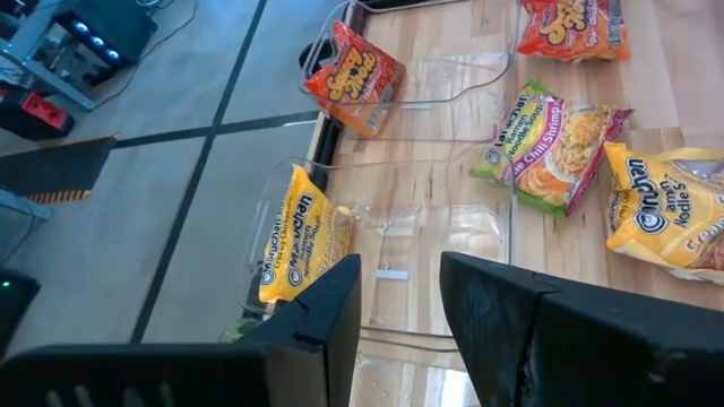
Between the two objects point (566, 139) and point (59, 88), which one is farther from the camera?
point (59, 88)

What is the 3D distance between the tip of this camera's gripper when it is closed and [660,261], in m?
0.293

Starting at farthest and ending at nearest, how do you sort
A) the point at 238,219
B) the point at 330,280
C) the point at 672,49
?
the point at 238,219, the point at 672,49, the point at 330,280

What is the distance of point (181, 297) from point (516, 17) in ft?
5.166

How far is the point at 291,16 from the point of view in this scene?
7.274 ft

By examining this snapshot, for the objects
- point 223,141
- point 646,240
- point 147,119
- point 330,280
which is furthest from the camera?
point 147,119

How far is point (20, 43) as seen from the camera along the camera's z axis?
7.568 ft

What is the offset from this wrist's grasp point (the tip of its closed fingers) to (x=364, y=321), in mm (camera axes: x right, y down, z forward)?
(-11, 107, 295)

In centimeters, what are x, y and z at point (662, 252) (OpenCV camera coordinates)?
(23.8, 3.6, 29.0)

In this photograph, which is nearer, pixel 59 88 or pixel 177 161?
pixel 177 161

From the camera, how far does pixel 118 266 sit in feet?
5.872

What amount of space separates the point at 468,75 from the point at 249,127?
1590mm

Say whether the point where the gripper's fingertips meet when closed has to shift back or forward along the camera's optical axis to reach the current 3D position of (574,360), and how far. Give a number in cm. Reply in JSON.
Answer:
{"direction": "back", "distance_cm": 6.1}

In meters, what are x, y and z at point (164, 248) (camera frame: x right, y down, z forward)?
(-0.952, 0.192, 1.727)

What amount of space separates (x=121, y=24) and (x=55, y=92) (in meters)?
0.663

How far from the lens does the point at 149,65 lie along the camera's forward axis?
8.605 feet

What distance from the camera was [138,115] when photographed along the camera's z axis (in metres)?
2.363

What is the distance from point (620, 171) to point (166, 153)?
2.214 metres

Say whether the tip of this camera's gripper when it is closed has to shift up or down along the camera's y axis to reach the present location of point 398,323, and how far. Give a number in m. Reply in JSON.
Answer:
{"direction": "down", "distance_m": 0.105}

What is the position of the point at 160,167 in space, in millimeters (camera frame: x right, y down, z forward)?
(-1142, -222, 2027)

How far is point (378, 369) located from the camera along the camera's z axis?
377 millimetres

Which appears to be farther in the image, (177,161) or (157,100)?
(157,100)

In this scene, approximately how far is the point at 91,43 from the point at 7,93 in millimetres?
635

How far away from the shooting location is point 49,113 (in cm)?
253.1

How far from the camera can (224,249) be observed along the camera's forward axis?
1587 mm

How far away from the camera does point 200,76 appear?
229.1cm

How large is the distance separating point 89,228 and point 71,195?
1.362 feet
